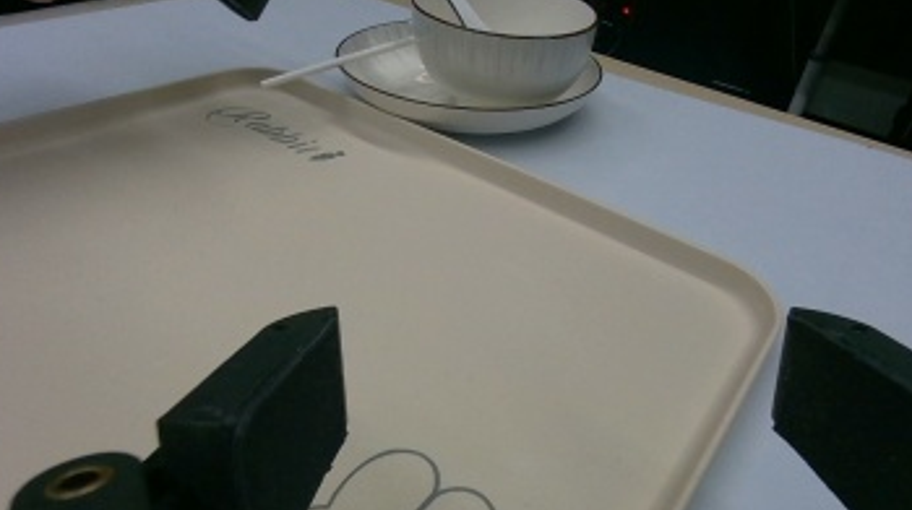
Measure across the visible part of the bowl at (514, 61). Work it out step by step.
Actual span: about 10.4 cm
Edges: (418, 46), (590, 46)
Span in pixels = 590 - 418 = 172 px
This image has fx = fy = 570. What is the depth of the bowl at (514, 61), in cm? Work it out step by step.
Depth = focal length * actual span / span in pixels = 570 * 10.4 / 172 = 34.5 cm
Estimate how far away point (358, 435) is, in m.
0.189
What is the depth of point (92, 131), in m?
0.327
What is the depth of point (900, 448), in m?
0.076
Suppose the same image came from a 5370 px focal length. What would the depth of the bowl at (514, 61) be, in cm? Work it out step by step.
Depth = focal length * actual span / span in pixels = 5370 * 10.4 / 172 = 324.7 cm
